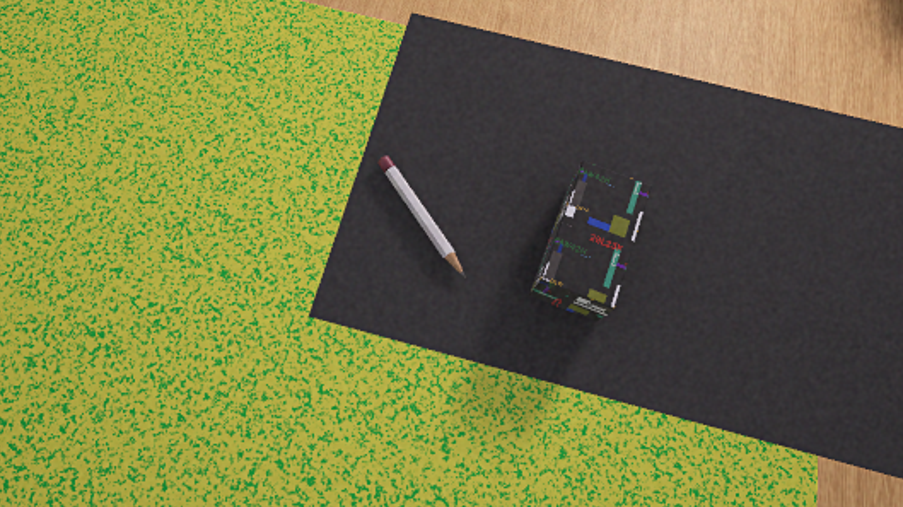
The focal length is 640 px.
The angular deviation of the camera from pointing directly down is 18°.
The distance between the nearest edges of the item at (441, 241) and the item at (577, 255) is 4.4 centimeters.
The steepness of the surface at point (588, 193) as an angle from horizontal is 0°.
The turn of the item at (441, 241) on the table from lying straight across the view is 56°.
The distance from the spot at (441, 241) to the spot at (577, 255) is 9.1 centimeters.
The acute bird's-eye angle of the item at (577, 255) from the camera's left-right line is 68°.
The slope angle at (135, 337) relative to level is 0°.
